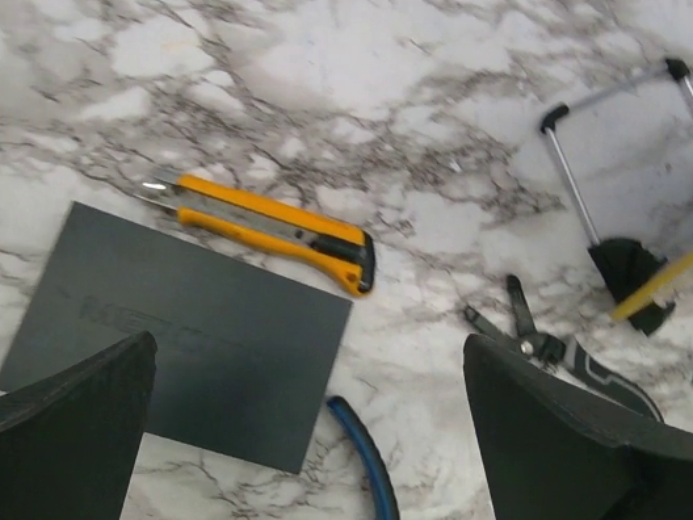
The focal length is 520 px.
1. How far apart are point (103, 369) and point (198, 315) in real space, point to point, in cm?
15.8
2. Is the distance from the camera to point (452, 461) greater than the distance to point (103, 369)?
Yes
3. From this vantage point, how far off is point (36, 88), in cm?
28.7
4. I wonder if point (687, 89) is further away from the camera than point (406, 51).
Yes
5. Distance from camera to point (55, 290): does it exceed 50 cm?
No
6. Is point (198, 315) in excess of 14 cm from the lens?
Yes
